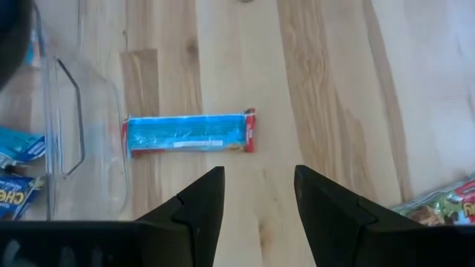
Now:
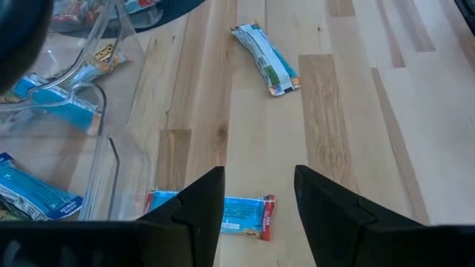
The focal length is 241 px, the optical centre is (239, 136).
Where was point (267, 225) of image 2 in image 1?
[250, 137]
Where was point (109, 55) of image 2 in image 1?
out of view
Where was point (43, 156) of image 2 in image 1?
out of view
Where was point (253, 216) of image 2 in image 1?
[235, 131]
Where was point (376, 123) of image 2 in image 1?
[356, 23]
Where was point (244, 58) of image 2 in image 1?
out of view
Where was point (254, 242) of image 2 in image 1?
[238, 156]
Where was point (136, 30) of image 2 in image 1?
out of view
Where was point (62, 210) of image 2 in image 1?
[30, 151]
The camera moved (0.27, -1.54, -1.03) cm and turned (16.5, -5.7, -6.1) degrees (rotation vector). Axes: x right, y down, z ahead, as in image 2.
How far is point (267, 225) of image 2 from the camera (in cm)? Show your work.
In image 1: (250, 137)
Lens distortion: small
With the camera's turn undone = (250, 137) rotated by (-16.5, 5.7, 6.1) degrees = (271, 211)
Parallax in y = 211 - 225 = -14 px
Pixels from centre = 211 - 136 = 75 px
Depth = (focal length × move down - pixels from centre × move ahead) / parallax = (241 × (-1.54) - 75 × (-1.03)) / (-14) = (-371.14 - (-77.25)) / (-14) = -293.89 / (-14) = 21.0 cm
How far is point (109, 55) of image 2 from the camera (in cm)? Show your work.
In image 1: out of view, so can't triangulate
Depth ≈ 33.2 cm
